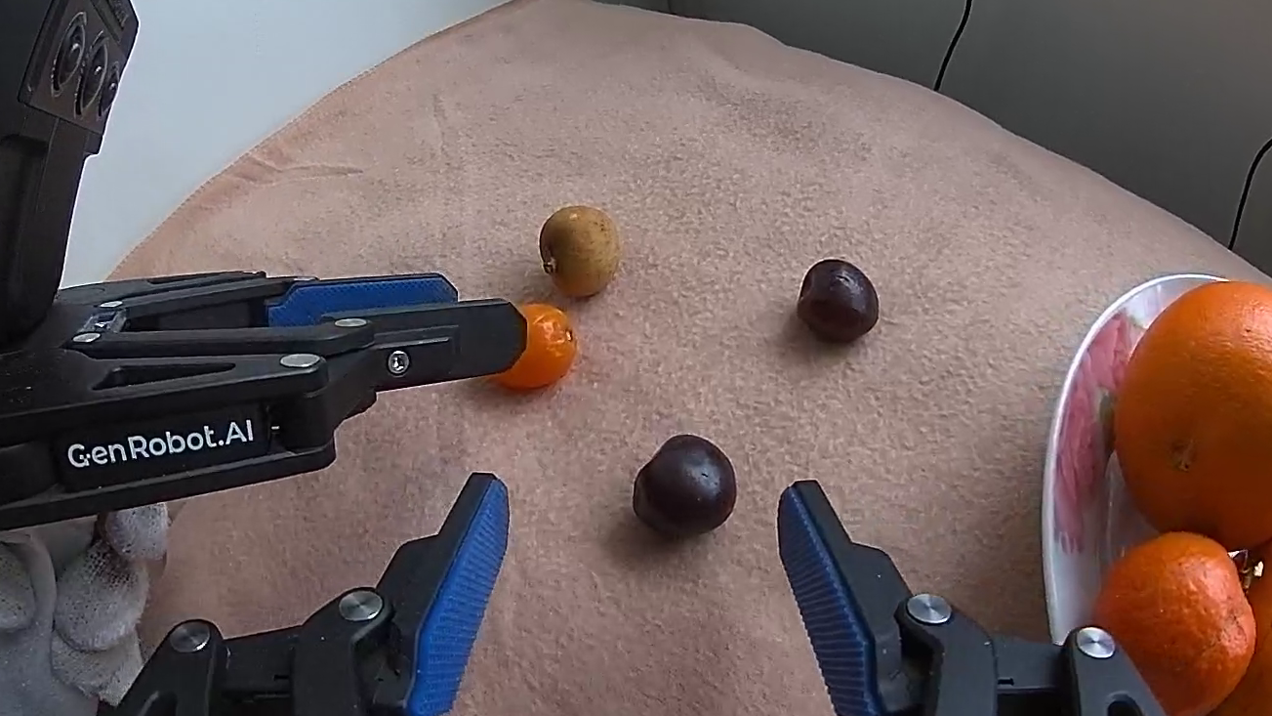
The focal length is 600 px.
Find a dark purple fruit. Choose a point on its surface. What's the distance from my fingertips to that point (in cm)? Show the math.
Where the fingertips would meet: pixel (642, 503), depth: about 12.9 cm
Dark purple fruit: pixel (684, 489), depth: about 13.5 cm
Forward = object depth - fingertip depth = 13.5 - 12.9 = 0.6 cm
Right of the fingertips: about 1.0 cm
Down from the fingertips: about -0.2 cm
Straight-line distance = sqrt(forward^2 + right^2 + down^2) = sqrt(0.6^2 + 1.0^2 + (-0.2)^2) = 1.2 cm
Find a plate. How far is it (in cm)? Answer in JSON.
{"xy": [1091, 525], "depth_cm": 10.7}
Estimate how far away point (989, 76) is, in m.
0.330
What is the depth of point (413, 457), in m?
0.166
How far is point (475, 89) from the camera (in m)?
0.300
